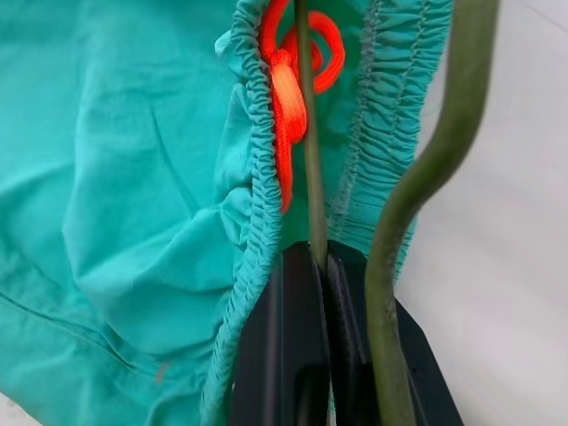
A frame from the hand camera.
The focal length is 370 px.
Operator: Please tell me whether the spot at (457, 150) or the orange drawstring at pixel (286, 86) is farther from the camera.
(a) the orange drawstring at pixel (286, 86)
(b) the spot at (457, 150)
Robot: a
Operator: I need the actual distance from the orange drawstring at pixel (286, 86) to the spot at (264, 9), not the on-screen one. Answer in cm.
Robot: 1.9 cm
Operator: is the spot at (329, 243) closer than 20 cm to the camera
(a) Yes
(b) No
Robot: a
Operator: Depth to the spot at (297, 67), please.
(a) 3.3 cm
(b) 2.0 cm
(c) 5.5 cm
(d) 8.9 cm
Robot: d
